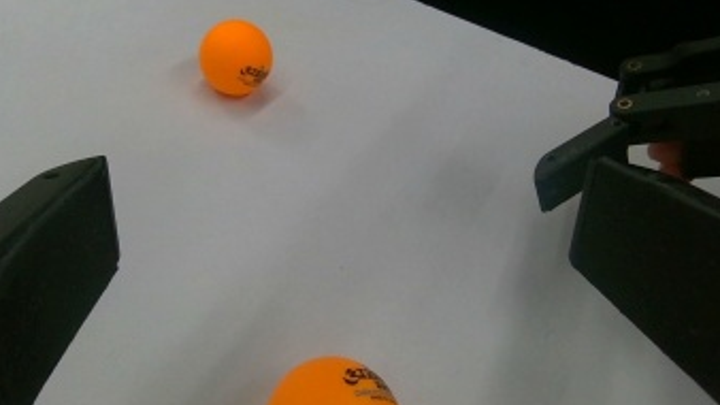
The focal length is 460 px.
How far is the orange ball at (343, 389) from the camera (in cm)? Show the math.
Real size ~ 3.1 cm
Endpoints: (275, 389), (388, 389)
Size in pixels = 388 - 275 = 113 px
Depth = focal length * real size / size in pixels = 460 * 3.1 / 113 = 12.6 cm
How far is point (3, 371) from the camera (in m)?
0.061
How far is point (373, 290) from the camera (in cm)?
18.9
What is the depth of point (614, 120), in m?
0.183
